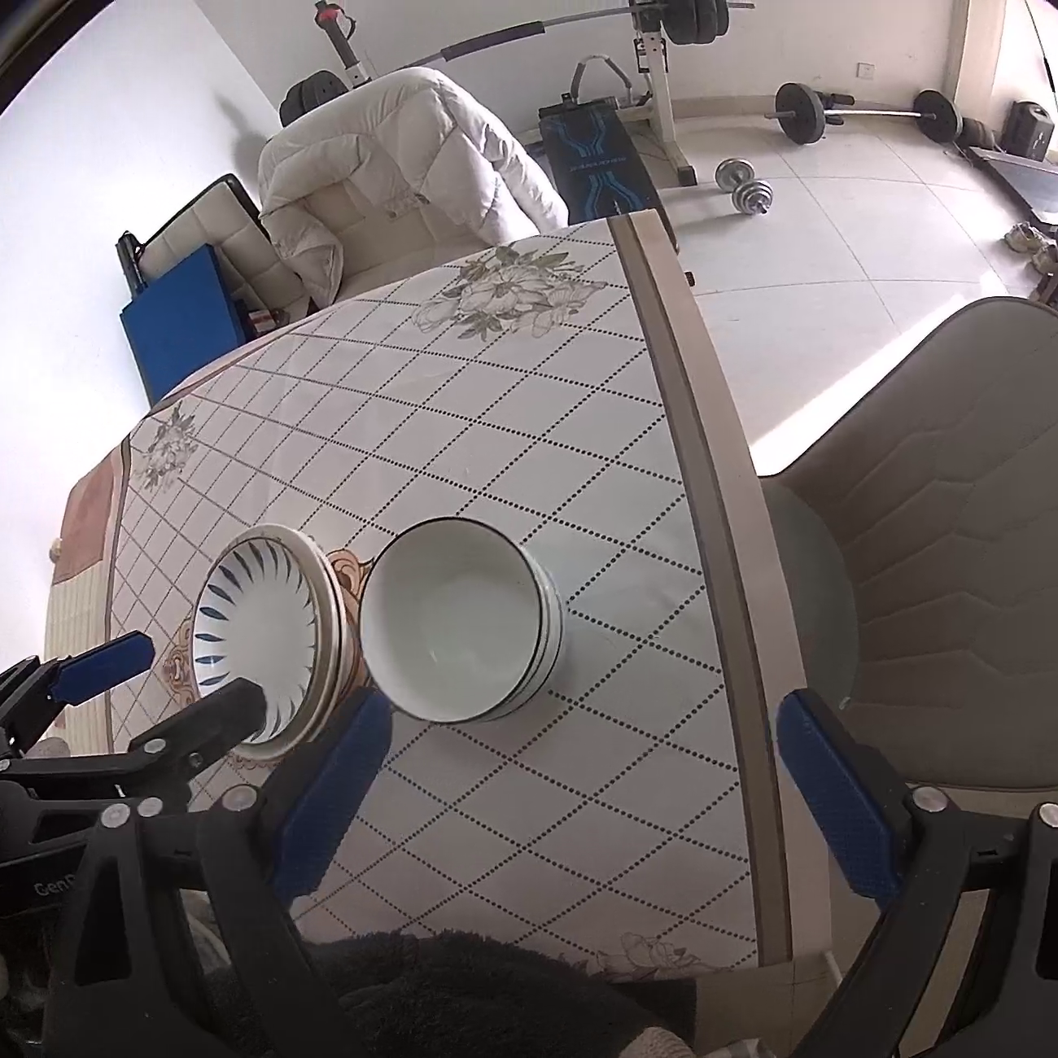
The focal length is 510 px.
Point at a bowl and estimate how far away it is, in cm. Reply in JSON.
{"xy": [461, 618], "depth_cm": 29.2}
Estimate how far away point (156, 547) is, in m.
0.452
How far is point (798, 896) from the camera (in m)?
0.247
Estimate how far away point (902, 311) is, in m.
1.027
